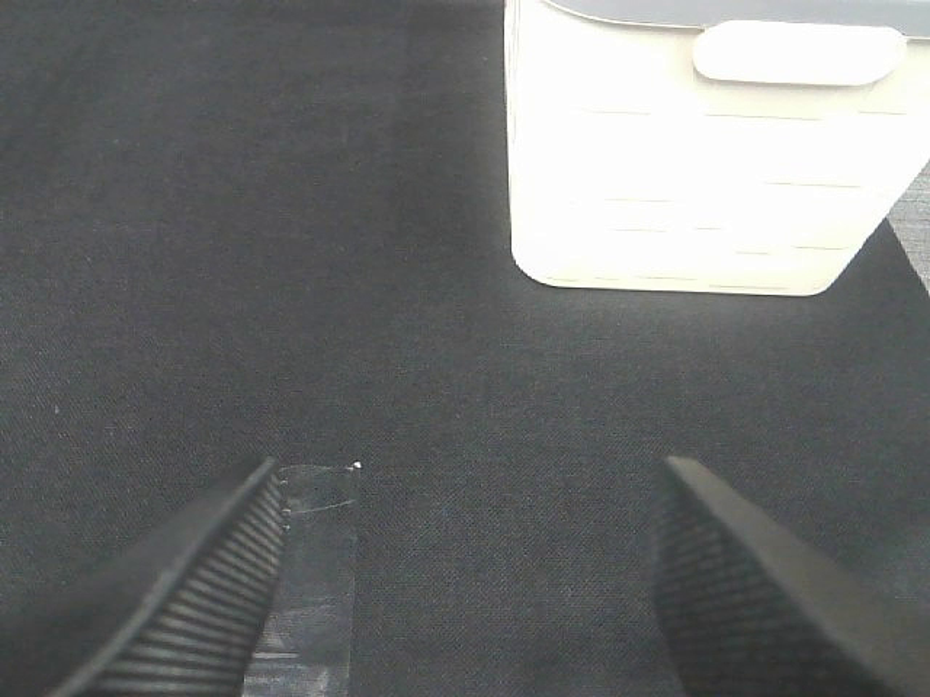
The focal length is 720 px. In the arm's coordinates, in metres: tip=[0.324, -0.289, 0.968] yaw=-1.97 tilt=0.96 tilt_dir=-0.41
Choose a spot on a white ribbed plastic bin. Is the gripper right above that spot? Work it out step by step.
White ribbed plastic bin: at (698, 161)
Going straight down, the gripper lands: below the image
Offset right in the image: about 0.120 m
Offset up in the image: about 0.222 m
Image right, in the arm's axes = (cos(yaw), sin(yaw)) = (cos(-1.97), sin(-1.97)) = (-0.389, -0.921)
Image up, in the arm's axes = (-sin(yaw), cos(yaw)) = (0.921, -0.389)
Move = offset right * image right + offset up * image up = 0.120 * (-0.389, -0.921) + 0.222 * (0.921, -0.389) = (0.158, -0.197) m
Goal = tip + move = (0.324, -0.289) + (0.158, -0.197) = (0.482, -0.486) m
Length of the move = sqrt(0.158^2 + (-0.197)^2) = 0.253 m
Lined up (within 0.02 m)? 0.253 >= 0.02, so no
